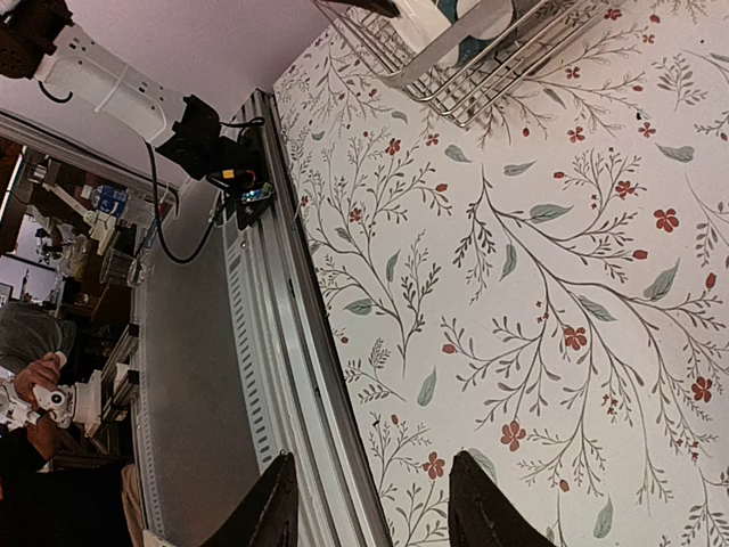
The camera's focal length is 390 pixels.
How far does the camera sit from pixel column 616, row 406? roughly 18.5 cm
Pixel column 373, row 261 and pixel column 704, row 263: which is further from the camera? pixel column 373, row 261
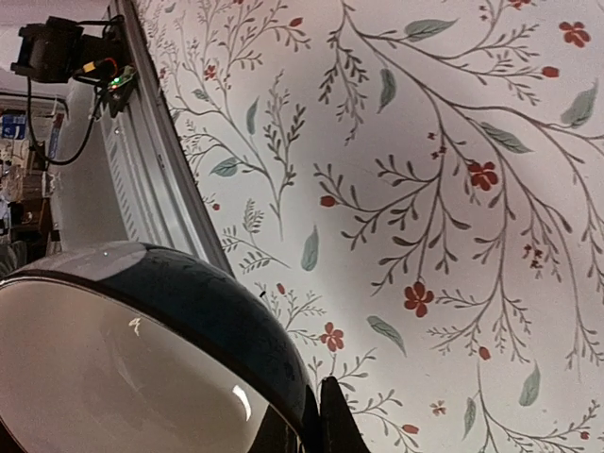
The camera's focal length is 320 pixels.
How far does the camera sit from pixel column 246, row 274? roughly 23.7 cm
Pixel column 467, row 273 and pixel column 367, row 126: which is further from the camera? pixel column 367, row 126
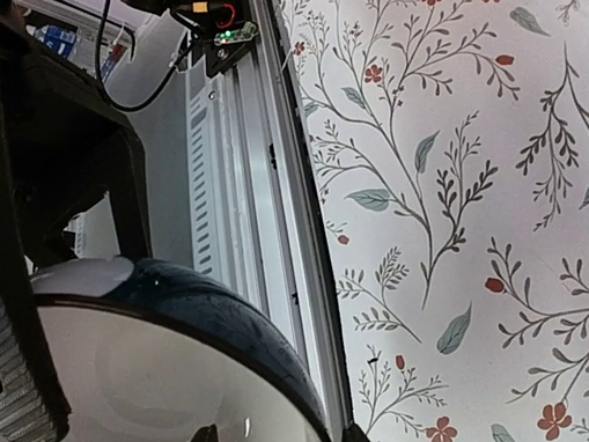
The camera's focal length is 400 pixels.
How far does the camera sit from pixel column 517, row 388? roughly 16.6 cm
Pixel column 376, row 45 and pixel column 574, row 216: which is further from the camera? pixel column 376, row 45
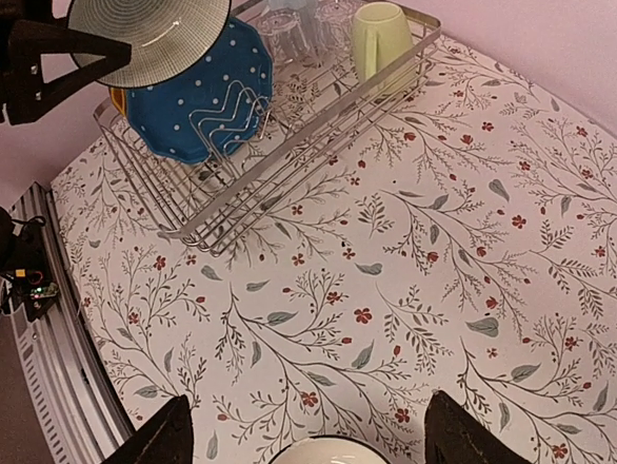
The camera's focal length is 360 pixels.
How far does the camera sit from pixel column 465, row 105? roughly 43.9 cm
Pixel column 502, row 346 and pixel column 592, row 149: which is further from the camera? pixel column 592, row 149
